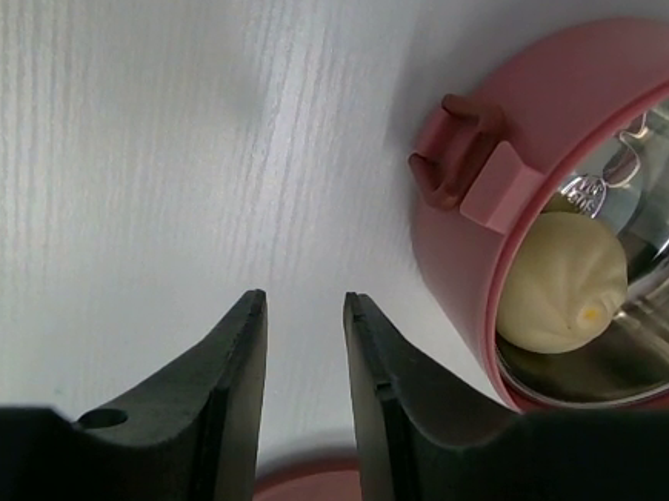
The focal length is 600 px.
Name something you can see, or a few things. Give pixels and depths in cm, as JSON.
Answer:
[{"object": "table", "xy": [56, 86], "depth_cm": 18.3}]

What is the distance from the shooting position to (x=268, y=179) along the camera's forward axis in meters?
0.22

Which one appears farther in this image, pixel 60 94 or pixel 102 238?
pixel 102 238

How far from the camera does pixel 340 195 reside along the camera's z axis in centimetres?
22.6

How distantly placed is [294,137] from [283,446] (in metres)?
0.15

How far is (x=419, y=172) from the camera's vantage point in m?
0.21

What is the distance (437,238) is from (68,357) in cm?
15.0

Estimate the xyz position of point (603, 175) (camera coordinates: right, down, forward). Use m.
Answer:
(0.107, -0.030, 0.240)

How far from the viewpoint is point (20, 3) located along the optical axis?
0.17m

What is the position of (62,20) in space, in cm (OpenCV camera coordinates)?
(-8.2, -6.9, 17.4)

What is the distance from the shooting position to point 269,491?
286 mm

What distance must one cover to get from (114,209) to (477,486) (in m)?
0.19

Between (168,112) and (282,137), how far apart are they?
0.130ft

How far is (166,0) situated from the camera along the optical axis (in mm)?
179

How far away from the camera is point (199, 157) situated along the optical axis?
0.21 meters

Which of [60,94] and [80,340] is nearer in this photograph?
[60,94]

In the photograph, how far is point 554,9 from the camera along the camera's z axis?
8.26 inches

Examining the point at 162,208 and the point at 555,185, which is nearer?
the point at 555,185
